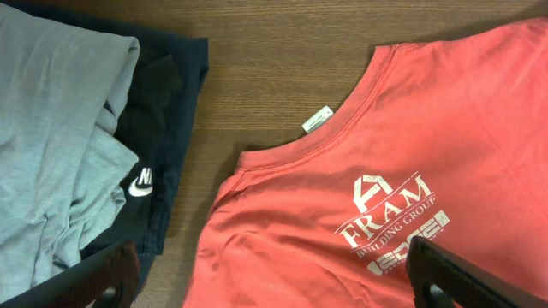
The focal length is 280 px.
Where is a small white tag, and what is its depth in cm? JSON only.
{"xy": [317, 119], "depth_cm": 28.4}
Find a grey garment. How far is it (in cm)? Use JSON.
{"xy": [59, 146], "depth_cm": 19.3}
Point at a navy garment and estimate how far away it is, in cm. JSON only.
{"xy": [167, 128], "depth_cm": 24.6}
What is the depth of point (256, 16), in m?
0.286
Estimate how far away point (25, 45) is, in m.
0.192
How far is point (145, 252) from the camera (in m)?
0.251
